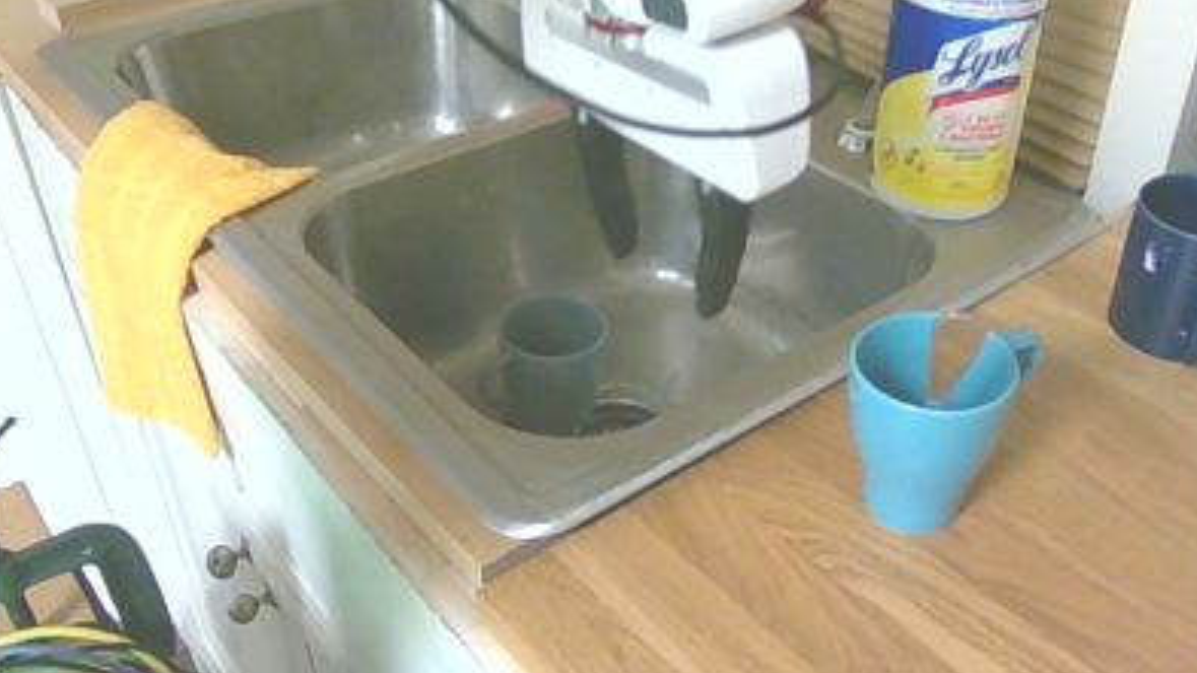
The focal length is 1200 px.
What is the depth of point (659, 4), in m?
0.530
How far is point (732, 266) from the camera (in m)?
0.642
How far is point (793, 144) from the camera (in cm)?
55.8
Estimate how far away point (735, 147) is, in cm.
54.7
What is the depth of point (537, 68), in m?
0.677
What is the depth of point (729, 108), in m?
0.535
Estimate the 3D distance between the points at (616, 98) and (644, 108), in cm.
2.4
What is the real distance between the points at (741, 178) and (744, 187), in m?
0.006
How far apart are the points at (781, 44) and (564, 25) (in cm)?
14.8
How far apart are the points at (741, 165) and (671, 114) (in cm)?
5.5
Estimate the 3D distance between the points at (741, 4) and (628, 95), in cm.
10.6
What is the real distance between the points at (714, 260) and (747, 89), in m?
0.120
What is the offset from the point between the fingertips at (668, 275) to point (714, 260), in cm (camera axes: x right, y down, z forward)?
2.3, -0.5, -6.3
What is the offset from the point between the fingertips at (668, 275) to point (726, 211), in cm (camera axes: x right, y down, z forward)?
2.8, -2.9, -8.1
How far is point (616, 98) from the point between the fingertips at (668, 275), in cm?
11.7
